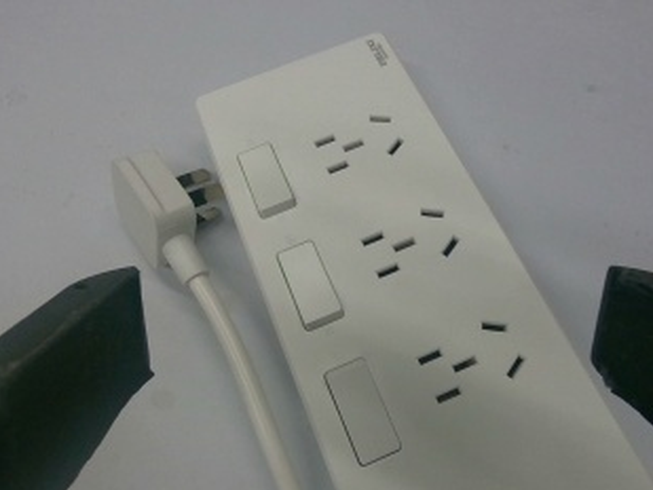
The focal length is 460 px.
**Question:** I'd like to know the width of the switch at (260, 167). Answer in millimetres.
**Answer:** 12 mm

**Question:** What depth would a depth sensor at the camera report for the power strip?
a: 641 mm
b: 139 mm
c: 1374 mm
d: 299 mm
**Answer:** b: 139 mm

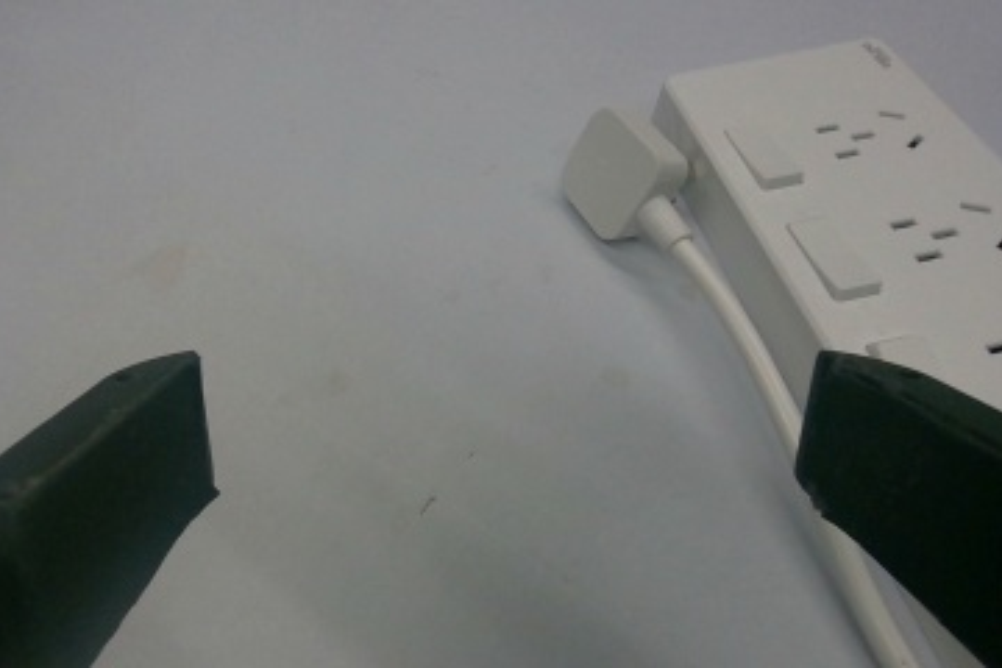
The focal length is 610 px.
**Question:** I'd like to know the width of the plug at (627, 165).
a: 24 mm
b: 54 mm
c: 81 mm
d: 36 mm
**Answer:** d: 36 mm

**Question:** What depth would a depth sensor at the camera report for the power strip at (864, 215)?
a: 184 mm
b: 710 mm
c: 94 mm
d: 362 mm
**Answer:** a: 184 mm

